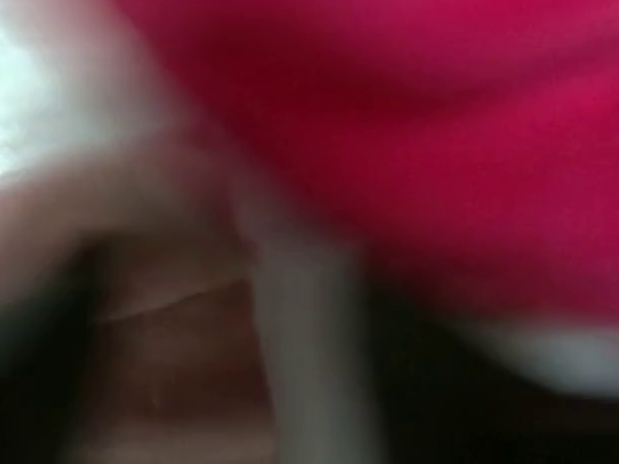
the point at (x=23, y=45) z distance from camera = 18 cm
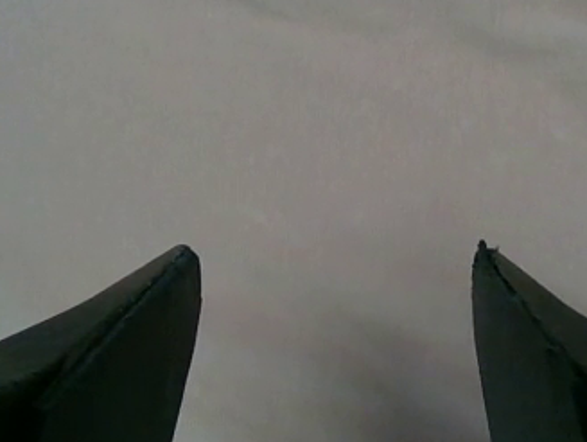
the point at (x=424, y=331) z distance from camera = 24 cm
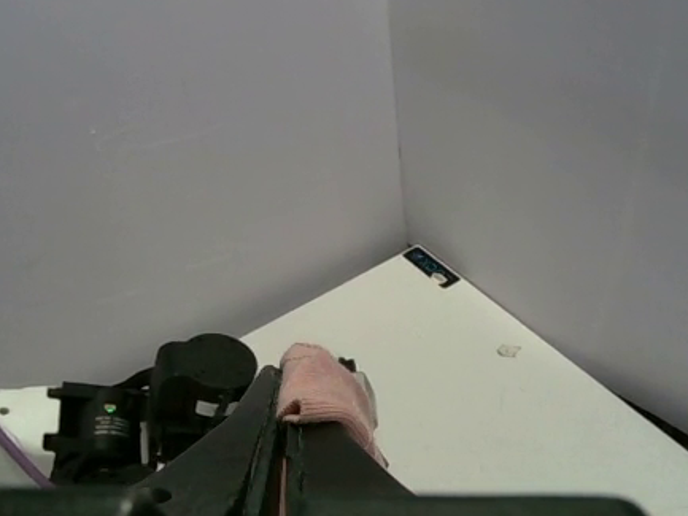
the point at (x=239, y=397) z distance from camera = 43 cm
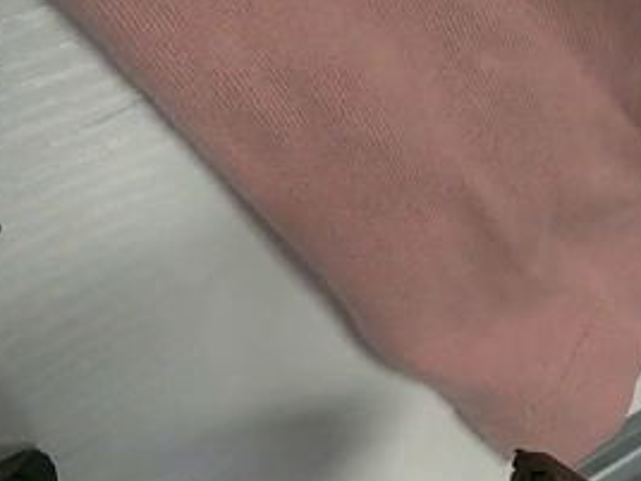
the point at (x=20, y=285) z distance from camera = 13 cm
